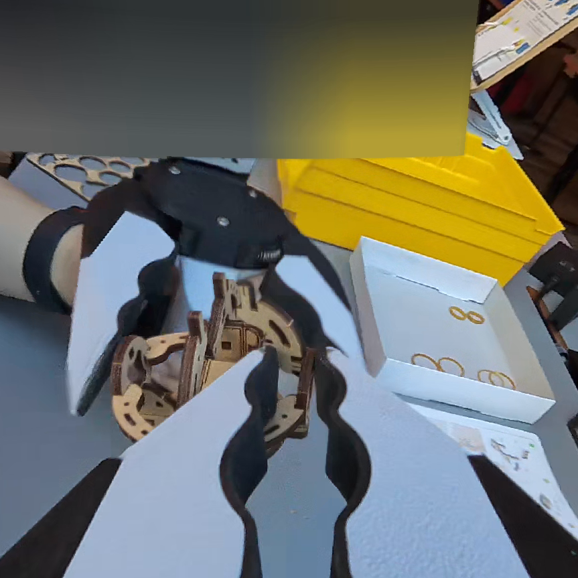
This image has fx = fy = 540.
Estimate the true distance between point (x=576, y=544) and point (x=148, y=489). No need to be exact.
About 7 centimetres.
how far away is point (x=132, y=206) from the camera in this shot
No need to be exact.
About 25 centimetres.
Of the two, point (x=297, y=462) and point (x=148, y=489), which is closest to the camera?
Point (x=148, y=489).
